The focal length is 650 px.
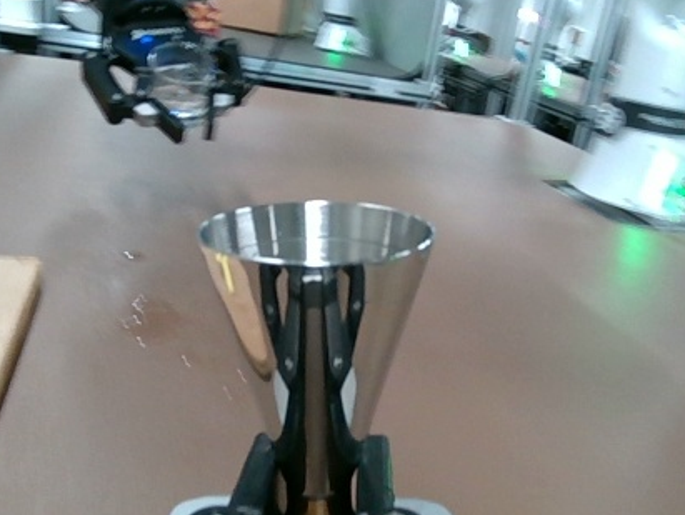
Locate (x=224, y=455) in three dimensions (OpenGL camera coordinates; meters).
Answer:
(-0.056, -0.094, -0.311)

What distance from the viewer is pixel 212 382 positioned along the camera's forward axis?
36.4 centimetres

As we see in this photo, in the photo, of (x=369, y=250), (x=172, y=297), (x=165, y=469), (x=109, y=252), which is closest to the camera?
(x=369, y=250)

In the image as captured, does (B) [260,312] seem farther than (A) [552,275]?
No

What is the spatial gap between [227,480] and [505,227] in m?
0.515

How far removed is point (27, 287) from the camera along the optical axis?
39.1 centimetres

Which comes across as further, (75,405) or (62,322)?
(62,322)

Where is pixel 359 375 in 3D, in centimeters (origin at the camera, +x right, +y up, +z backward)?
(0.3, -2.2, -12.1)

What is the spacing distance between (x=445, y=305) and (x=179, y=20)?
0.298 m

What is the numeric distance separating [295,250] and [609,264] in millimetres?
599

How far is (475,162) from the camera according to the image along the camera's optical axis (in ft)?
3.468

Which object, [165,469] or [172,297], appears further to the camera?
[172,297]

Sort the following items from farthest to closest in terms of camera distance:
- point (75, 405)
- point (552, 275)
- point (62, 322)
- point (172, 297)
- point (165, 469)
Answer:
point (552, 275) → point (172, 297) → point (62, 322) → point (75, 405) → point (165, 469)

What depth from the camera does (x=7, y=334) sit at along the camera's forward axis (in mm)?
342

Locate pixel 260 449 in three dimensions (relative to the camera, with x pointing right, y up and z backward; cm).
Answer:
(-1.9, -4.4, -15.3)

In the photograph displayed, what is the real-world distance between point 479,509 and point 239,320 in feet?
0.754

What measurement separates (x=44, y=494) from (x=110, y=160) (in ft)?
1.691

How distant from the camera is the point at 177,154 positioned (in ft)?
2.604

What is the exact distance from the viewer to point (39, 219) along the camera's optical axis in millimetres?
535

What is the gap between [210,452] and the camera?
0.312 m

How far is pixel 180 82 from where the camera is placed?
0.472 meters

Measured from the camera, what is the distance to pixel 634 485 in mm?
339

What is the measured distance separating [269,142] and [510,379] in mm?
612
